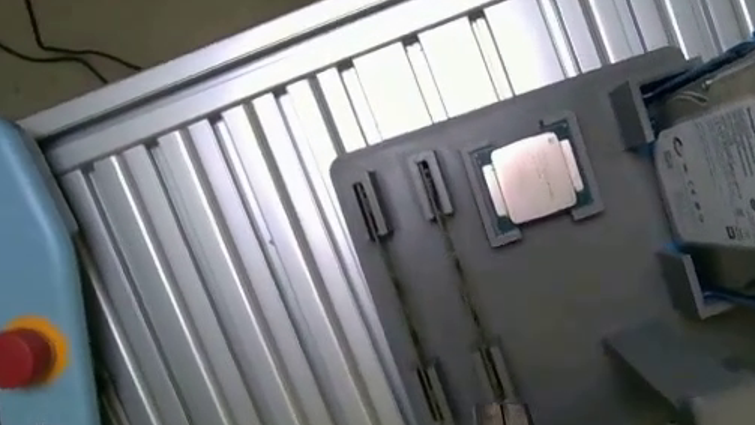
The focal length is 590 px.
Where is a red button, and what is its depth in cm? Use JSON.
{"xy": [17, 358], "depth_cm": 28.9}
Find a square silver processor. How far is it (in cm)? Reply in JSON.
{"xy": [532, 174], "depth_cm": 31.6}
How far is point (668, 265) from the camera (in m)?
0.323
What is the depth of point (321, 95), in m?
0.337
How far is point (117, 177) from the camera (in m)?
0.340
